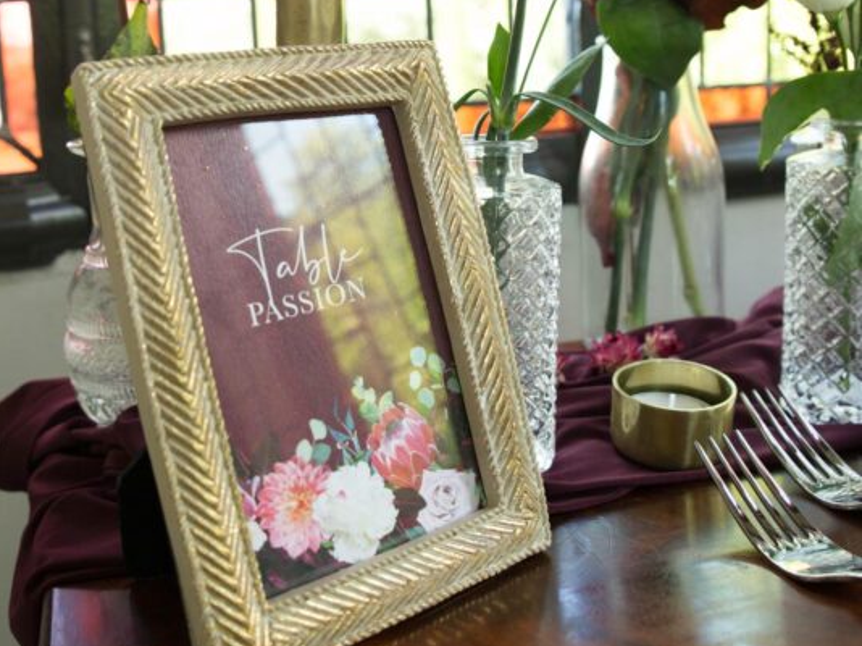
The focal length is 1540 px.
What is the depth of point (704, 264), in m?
0.800
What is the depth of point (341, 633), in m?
0.495
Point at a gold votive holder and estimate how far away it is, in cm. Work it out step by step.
Location: (669, 411)
Opposite edges: (610, 430), (736, 388)
Apparent span = sqrt((736 - 610)^2 + (430 - 388)^2) = 133 px
Real span ≈ 5.5 cm
Depth = focal length * real span / apparent span = 1540 * 5.5 / 133 = 63.7 cm
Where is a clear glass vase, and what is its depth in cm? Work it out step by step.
Location: (525, 268)
Opposite edges: (506, 142), (551, 462)
Apparent span = sqrt((551 - 506)^2 + (462 - 142)^2) = 323 px
Real span ≈ 13.3 cm
Depth = focal length * real span / apparent span = 1540 * 13.3 / 323 = 63.4 cm
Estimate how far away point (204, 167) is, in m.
0.511
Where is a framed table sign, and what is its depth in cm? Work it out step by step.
Location: (310, 344)
Opposite edges: (252, 54), (368, 630)
Apparent span = sqrt((368 - 252)^2 + (630 - 54)^2) = 588 px
Real span ≈ 19.8 cm
Depth = focal length * real span / apparent span = 1540 * 19.8 / 588 = 51.9 cm
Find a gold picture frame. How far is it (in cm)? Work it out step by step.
Location: (189, 343)
Opposite edges: (238, 57), (354, 638)
Apparent span = sqrt((354 - 238)^2 + (638 - 57)^2) = 592 px
Real span ≈ 19.1 cm
Depth = focal length * real span / apparent span = 1540 * 19.1 / 592 = 49.7 cm
